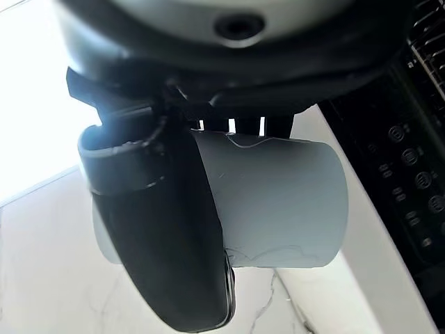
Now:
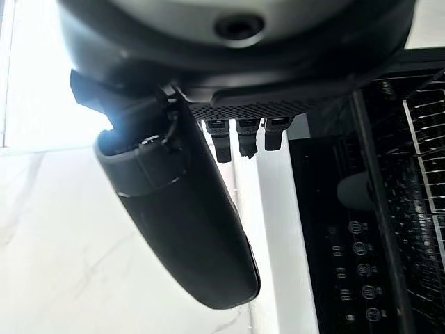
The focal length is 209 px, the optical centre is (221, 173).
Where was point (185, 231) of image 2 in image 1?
on the gripper
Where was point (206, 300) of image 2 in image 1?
on the gripper
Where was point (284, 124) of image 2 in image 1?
on the gripper
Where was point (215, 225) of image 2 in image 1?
on the gripper
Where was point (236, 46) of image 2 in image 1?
on the gripper
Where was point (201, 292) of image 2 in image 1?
on the gripper
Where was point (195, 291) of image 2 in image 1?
on the gripper
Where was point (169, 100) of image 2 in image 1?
on the gripper
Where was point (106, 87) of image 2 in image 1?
on the gripper
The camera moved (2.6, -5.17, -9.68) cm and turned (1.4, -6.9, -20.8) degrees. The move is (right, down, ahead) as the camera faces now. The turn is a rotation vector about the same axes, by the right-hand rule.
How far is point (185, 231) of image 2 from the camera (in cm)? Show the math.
Match in image 1: it moves with the camera, so can't triangulate
Depth: about 6.9 cm
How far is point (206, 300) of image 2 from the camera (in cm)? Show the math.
Match in image 1: it moves with the camera, so can't triangulate
Depth: about 8.8 cm
